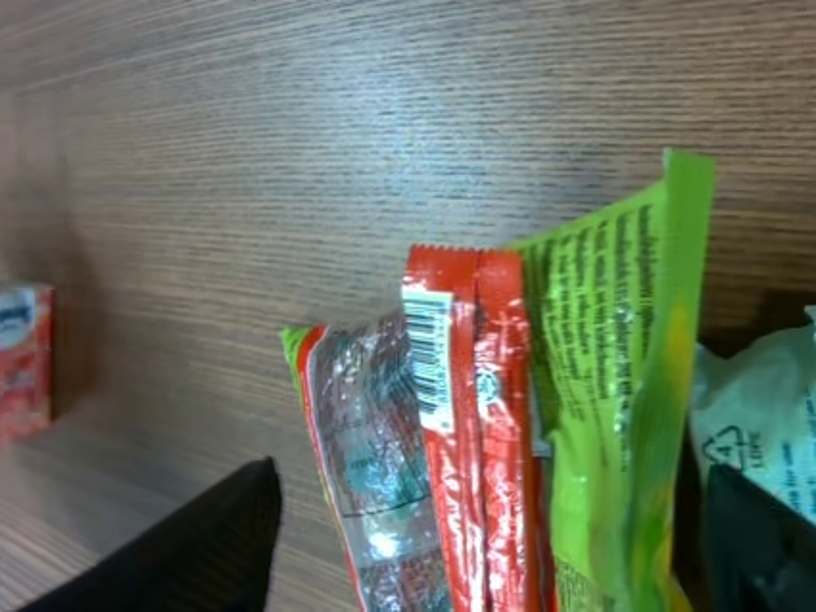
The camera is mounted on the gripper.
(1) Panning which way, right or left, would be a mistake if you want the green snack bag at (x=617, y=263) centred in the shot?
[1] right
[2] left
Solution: 2
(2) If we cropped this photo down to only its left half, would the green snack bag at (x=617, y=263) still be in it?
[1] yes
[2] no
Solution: 2
